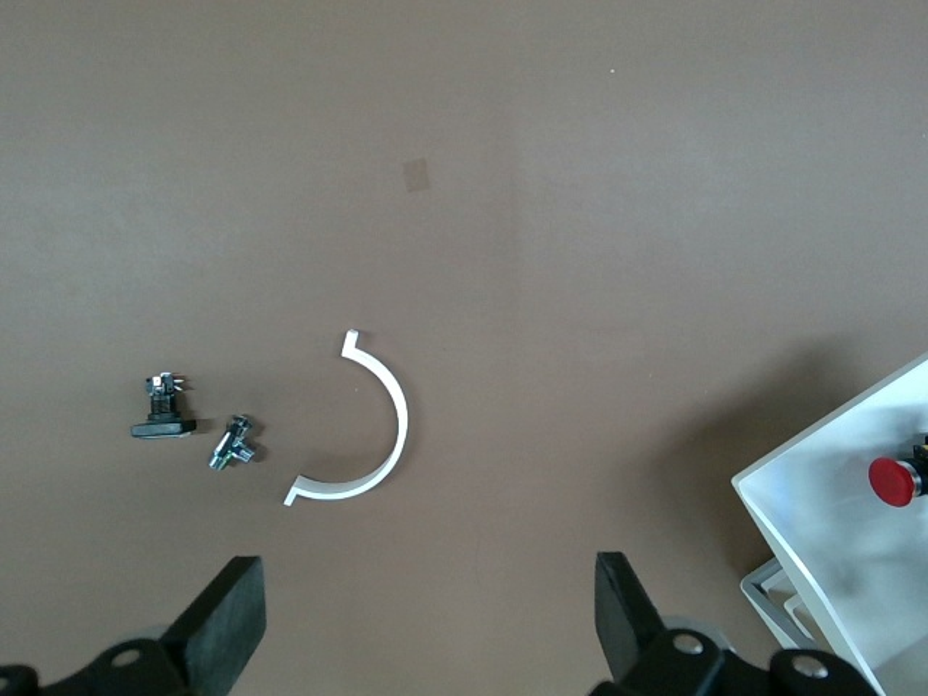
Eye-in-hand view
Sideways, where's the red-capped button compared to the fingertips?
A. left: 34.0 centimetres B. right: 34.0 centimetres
B
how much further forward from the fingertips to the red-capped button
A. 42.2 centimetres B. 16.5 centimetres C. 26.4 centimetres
C
